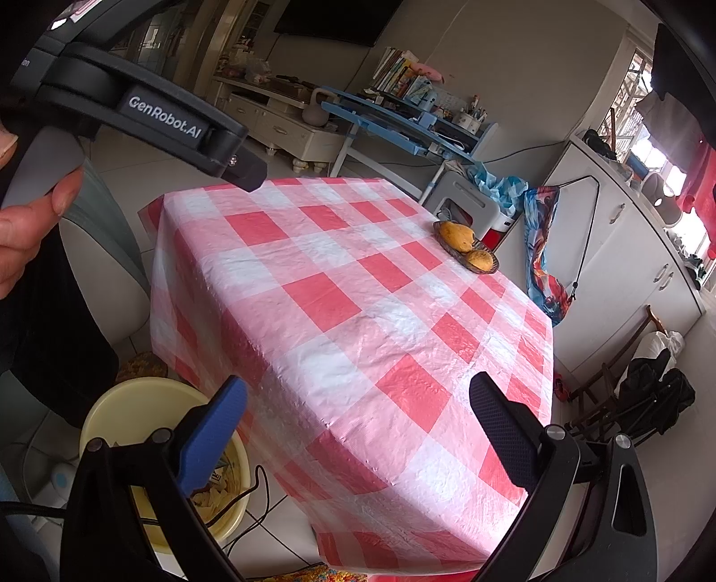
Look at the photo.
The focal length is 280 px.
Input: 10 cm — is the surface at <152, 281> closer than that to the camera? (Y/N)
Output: N.
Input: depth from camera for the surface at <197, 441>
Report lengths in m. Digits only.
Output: 0.065
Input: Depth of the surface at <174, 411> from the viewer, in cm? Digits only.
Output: 30.8
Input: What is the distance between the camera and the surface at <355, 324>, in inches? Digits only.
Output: 9.4
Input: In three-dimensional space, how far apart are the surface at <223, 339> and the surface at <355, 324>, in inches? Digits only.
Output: 4.5
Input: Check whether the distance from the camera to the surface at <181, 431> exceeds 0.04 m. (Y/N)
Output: Y.
